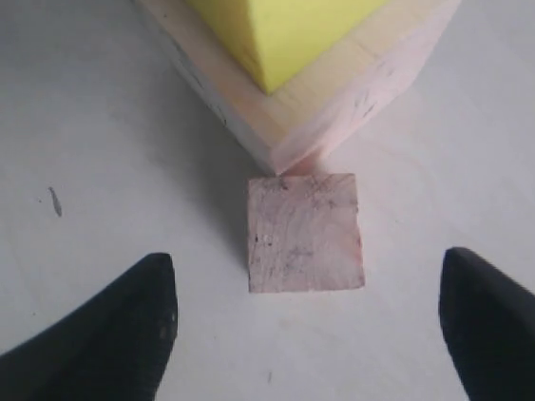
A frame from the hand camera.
1. The yellow cube @ 277,2 or the brown cube @ 305,239: which one is nearer the fingertips?
A) the brown cube
B) the yellow cube
A) the brown cube
